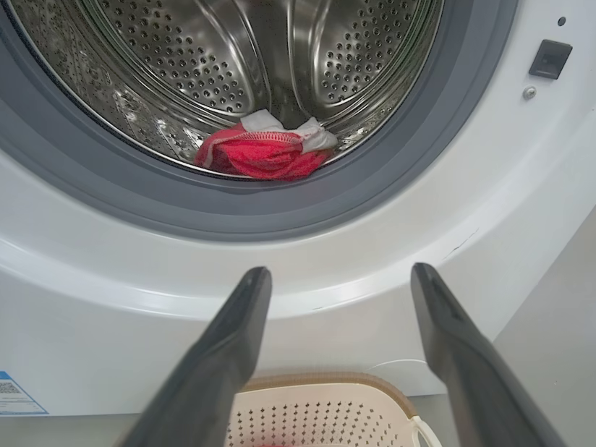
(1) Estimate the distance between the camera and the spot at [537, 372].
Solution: About 511 millimeters
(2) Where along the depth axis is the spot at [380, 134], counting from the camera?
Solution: About 274 millimeters
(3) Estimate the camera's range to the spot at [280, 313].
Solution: About 326 millimeters
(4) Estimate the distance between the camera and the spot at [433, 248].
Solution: About 289 millimeters
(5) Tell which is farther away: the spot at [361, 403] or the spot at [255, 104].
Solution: The spot at [255, 104]
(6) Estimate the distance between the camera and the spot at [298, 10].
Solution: About 484 millimeters
